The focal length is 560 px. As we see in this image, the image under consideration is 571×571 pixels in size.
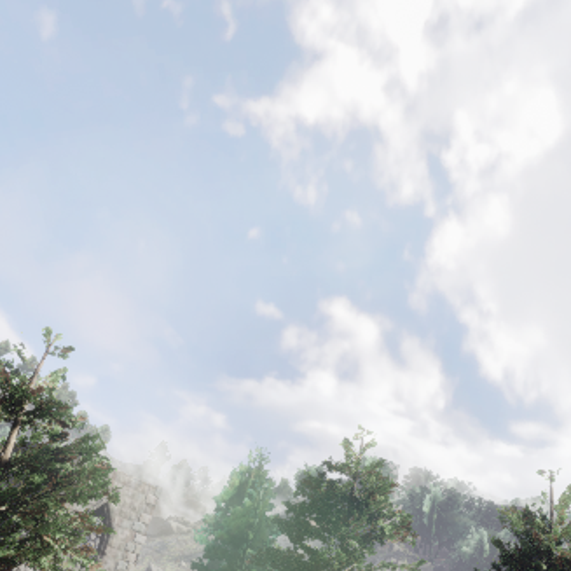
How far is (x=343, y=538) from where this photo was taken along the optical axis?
19.3 meters

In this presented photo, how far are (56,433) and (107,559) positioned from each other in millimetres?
16961

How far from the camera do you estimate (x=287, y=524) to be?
19744 mm

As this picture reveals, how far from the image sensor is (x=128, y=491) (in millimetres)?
25021

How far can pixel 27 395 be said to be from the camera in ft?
32.9

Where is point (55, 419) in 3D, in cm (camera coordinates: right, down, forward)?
(-434, 267, 1101)

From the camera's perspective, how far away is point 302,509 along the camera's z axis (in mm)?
19987

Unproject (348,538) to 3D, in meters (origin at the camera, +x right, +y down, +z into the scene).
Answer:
(2.37, 9.34, 19.62)

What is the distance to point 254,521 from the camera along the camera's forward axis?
27.3 metres

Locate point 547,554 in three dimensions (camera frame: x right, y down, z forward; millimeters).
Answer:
(6405, 6620, 12664)

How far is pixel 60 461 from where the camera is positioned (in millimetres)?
10310

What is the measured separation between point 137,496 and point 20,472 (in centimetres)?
1591

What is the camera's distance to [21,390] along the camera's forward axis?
32.5 feet

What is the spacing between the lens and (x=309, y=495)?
21890 millimetres
